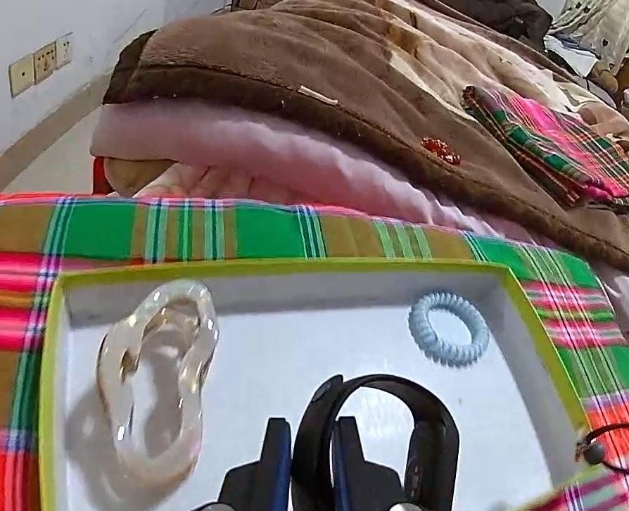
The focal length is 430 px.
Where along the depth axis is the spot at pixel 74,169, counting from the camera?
Roughly 40.0 in.
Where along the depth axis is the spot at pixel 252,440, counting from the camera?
Roughly 7.4 in.
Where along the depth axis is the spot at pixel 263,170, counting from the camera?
Roughly 16.2 in.
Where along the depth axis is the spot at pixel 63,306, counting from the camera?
Roughly 7.4 in.
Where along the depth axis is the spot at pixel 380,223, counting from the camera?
Roughly 12.5 in.
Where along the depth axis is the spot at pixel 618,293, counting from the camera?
Roughly 19.0 in.
